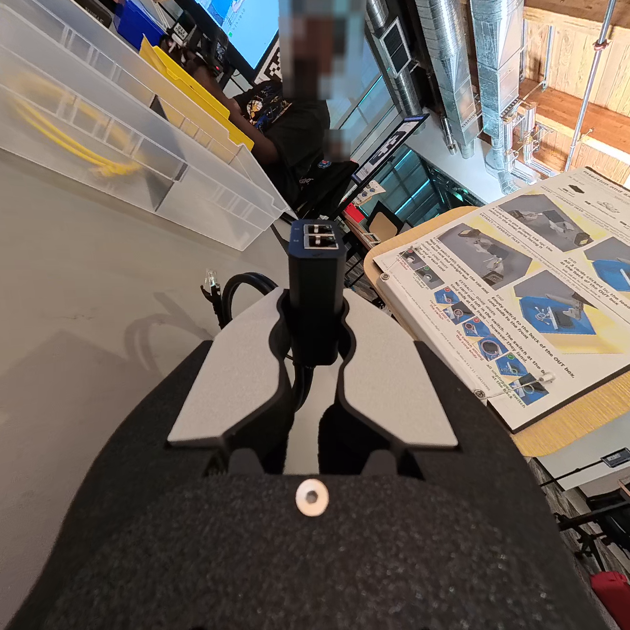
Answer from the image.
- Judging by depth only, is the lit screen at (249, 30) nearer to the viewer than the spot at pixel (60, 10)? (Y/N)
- N.
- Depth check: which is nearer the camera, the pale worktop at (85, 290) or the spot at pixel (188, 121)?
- The pale worktop at (85, 290).
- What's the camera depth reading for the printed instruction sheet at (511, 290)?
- 36.2 cm.
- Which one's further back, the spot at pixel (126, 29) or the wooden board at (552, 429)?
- The spot at pixel (126, 29).
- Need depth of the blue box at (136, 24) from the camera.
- 97.5 cm.
